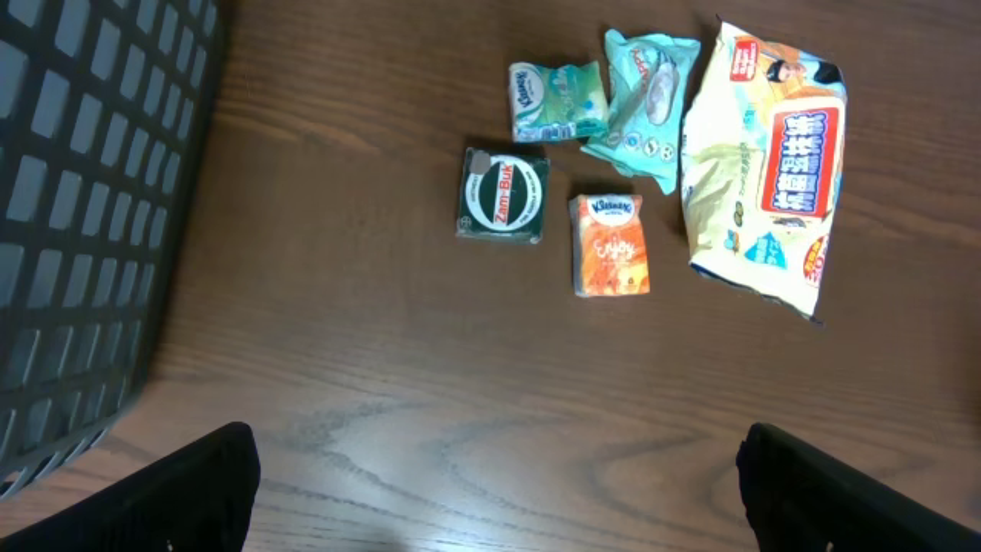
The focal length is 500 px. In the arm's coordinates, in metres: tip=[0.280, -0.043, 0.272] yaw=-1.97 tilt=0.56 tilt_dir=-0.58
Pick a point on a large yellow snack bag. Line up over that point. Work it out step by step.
Large yellow snack bag: at (764, 121)
Going straight down, the gripper lands at: (449, 356)
Gap right in the image ≈ 0.236 m
Gap up in the image ≈ 0.183 m
Image right, in the arm's axes = (cos(yaw), sin(yaw)) = (cos(-1.97), sin(-1.97)) = (-0.389, -0.921)
Image up, in the arm's axes = (-sin(yaw), cos(yaw)) = (0.921, -0.389)
Move = gap right * image right + gap up * image up = 0.236 * (-0.389, -0.921) + 0.183 * (0.921, -0.389) = (0.077, -0.289) m
Goal = tip + move = (0.280, -0.043) + (0.077, -0.289) = (0.357, -0.332) m
Length of the move = sqrt(0.077^2 + (-0.289)^2) = 0.299 m
Lined up to begin with (within 0.02 m)? 0.299 >= 0.02, so no
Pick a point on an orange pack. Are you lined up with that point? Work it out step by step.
Orange pack: at (607, 230)
Going straight down, the gripper lands at: (449, 356)
Gap right in the image ≈ 0.110 m
Gap up in the image ≈ 0.093 m
Image right, in the arm's axes = (cos(yaw), sin(yaw)) = (cos(-1.97), sin(-1.97)) = (-0.389, -0.921)
Image up, in the arm's axes = (-sin(yaw), cos(yaw)) = (0.921, -0.389)
Move = gap right * image right + gap up * image up = 0.110 * (-0.389, -0.921) + 0.093 * (0.921, -0.389) = (0.043, -0.137) m
Goal = tip + move = (0.280, -0.043) + (0.043, -0.137) = (0.323, -0.180) m
Length of the move = sqrt(0.043^2 + (-0.137)^2) = 0.144 m
Lined up (within 0.02 m)? 0.144 >= 0.02, so no
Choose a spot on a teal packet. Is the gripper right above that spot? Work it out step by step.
Teal packet: at (652, 60)
Going straight down, the gripper lands at: (449, 356)
Gap right in the image ≈ 0.144 m
Gap up in the image ≈ 0.222 m
Image right, in the arm's axes = (cos(yaw), sin(yaw)) = (cos(-1.97), sin(-1.97)) = (-0.389, -0.921)
Image up, in the arm's axes = (-sin(yaw), cos(yaw)) = (0.921, -0.389)
Move = gap right * image right + gap up * image up = 0.144 * (-0.389, -0.921) + 0.222 * (0.921, -0.389) = (0.148, -0.219) m
Goal = tip + move = (0.280, -0.043) + (0.148, -0.219) = (0.428, -0.262) m
Length of the move = sqrt(0.148^2 + (-0.219)^2) = 0.264 m
Lined up (within 0.02 m)? 0.264 >= 0.02, so no
